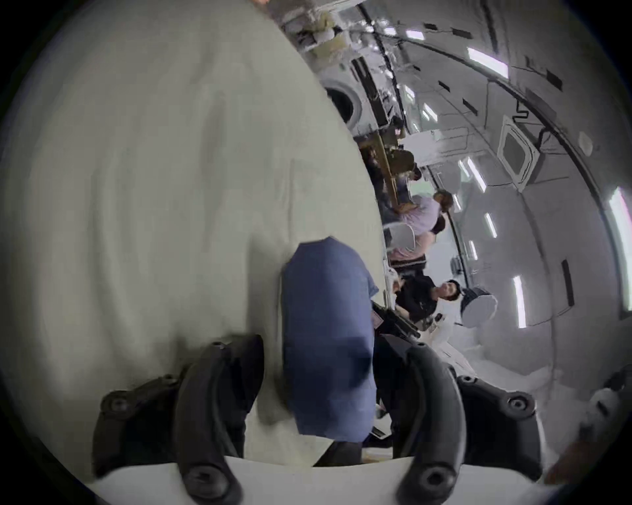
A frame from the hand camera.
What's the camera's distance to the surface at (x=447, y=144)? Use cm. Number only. 487.6
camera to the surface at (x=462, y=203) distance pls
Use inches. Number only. 226.2
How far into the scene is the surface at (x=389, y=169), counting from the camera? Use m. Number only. 1.489
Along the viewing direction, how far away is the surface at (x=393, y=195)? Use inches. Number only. 69.8
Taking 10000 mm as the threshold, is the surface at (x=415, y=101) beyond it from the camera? no
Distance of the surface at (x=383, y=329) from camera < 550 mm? yes
